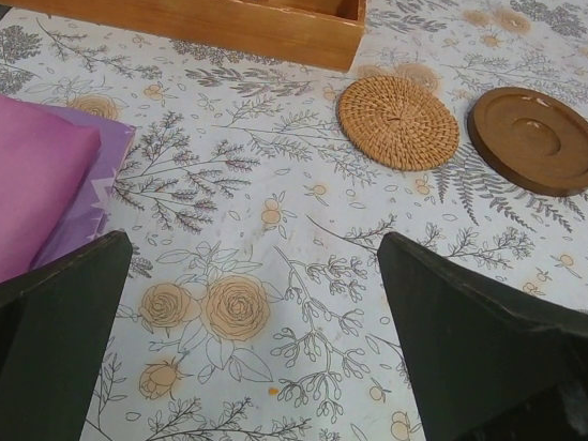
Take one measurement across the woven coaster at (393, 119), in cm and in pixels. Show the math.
True size ≈ 9.7 cm
Opposite edges: (345, 91), (451, 155)
Apparent size = √((451 - 345)² + (155 - 91)²) = 124 px
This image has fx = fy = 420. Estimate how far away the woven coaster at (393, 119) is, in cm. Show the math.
Distance = focal length × true size / apparent size = 420 × 9.7 / 124 = 32.9 cm
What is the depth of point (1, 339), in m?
0.078
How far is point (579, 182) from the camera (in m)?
0.312
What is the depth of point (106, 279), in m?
0.130
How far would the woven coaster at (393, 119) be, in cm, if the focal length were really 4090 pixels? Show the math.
Distance = focal length × true size / apparent size = 4090 × 9.7 / 124 = 319.9 cm
